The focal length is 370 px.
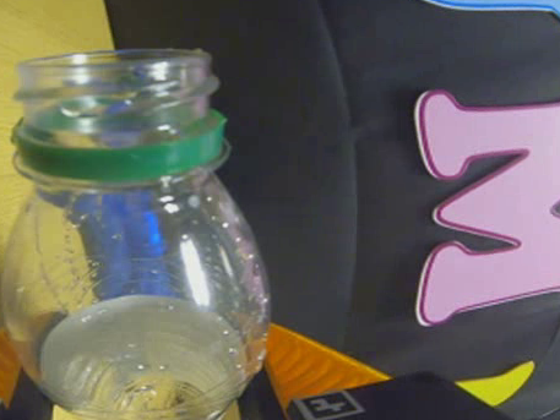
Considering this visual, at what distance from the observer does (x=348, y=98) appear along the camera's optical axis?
1.248ft

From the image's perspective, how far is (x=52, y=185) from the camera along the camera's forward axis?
0.062m

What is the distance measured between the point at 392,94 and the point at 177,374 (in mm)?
378

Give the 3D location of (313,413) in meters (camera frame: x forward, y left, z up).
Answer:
(0.078, -0.014, -0.056)

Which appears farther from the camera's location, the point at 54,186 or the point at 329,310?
the point at 329,310

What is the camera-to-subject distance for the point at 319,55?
14.63 inches

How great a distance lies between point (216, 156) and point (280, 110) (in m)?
0.335

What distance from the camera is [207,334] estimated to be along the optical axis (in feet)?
0.263

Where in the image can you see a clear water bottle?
(135,250)

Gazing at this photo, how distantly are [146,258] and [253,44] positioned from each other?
1.239 feet

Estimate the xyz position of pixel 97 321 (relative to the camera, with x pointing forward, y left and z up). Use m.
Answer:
(0.069, 0.037, -0.028)

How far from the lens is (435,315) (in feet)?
1.403

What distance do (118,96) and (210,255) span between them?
0.138 feet

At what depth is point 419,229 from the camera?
406mm

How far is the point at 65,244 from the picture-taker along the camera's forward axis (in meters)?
0.065

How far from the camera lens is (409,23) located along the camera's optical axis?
34.5cm

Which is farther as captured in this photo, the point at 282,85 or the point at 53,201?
the point at 282,85

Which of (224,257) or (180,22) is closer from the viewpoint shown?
(224,257)
